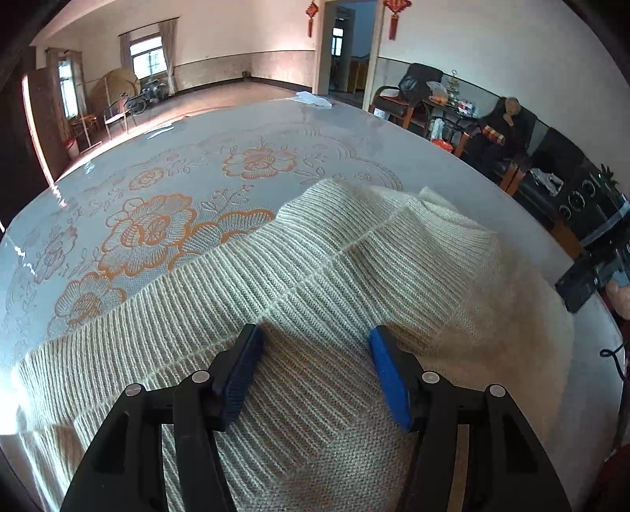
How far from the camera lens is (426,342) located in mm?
129

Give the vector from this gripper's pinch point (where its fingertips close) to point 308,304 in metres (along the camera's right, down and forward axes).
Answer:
(-0.004, -0.013, 0.009)

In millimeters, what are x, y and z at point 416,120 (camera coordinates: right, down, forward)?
(1295, -1864, 2478)

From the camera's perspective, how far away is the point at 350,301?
14.0 cm

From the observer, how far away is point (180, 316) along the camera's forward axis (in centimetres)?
13.5

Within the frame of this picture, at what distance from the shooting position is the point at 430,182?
32.2 centimetres

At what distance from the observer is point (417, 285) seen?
15.1 centimetres

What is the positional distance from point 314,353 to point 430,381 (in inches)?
2.64

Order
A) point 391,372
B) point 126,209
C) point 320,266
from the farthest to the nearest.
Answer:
point 126,209 > point 320,266 > point 391,372

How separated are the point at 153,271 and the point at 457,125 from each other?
10.182 feet

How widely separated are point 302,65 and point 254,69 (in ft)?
6.731

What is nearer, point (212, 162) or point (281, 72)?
point (212, 162)

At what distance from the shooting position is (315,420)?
10.2 cm

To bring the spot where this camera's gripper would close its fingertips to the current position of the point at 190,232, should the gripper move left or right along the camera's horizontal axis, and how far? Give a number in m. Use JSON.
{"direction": "left", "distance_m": 0.126}

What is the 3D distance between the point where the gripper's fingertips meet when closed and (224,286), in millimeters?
66

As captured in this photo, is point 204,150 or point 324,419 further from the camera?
point 204,150

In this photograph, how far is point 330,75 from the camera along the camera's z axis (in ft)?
12.656

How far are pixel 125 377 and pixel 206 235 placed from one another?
15.2cm

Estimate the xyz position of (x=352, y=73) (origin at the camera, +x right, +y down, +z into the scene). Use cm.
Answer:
(76.8, -391.3, 370.9)

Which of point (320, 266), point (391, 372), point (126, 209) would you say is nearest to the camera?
point (391, 372)

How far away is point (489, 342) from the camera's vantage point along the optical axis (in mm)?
132

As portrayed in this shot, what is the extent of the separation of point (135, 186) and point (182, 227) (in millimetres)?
163

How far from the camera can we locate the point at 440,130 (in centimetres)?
228.2

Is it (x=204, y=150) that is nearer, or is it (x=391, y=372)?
(x=391, y=372)

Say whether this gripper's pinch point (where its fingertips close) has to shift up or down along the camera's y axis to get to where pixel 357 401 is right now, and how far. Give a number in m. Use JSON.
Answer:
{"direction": "down", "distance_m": 0.034}

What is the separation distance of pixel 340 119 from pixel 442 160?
9.74 inches

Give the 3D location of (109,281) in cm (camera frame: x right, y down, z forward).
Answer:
(-20.0, 1.4, 17.2)
